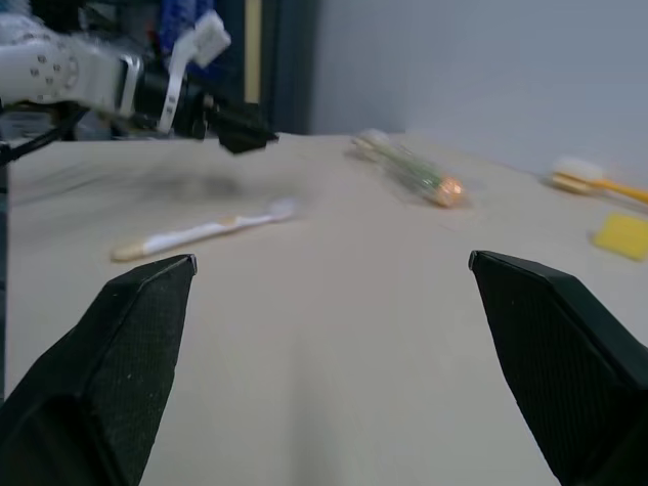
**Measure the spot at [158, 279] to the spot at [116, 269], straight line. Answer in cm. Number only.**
24.2

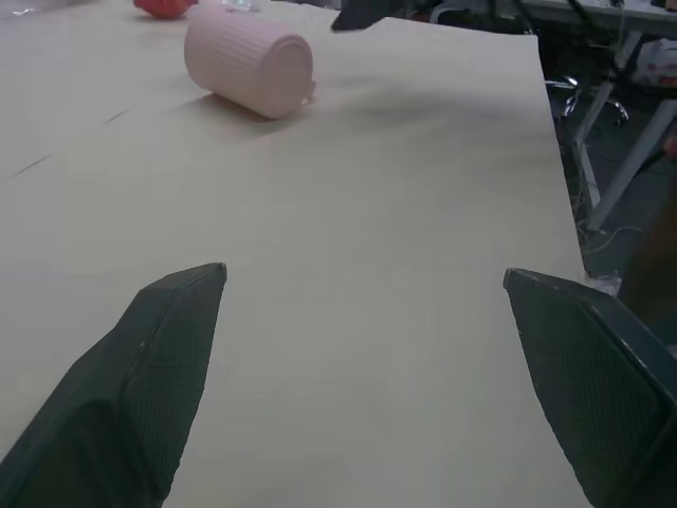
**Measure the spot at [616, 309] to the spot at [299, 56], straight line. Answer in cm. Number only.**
33.1

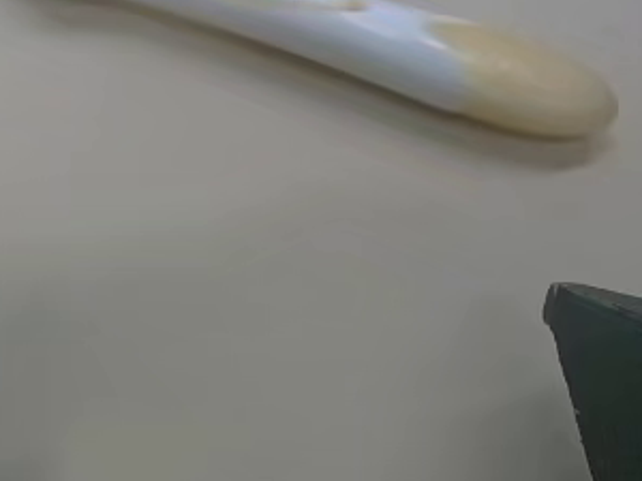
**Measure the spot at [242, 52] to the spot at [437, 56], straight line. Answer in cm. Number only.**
3.9

